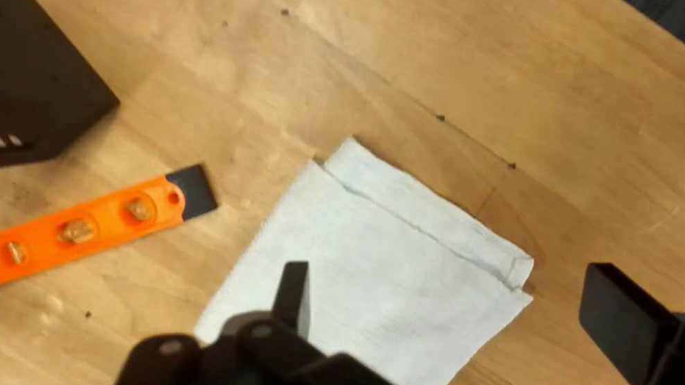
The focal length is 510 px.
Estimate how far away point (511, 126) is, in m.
0.396
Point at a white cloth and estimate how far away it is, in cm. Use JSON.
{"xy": [419, 276], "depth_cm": 41.8}
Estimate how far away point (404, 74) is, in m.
0.392
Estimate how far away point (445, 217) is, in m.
0.409
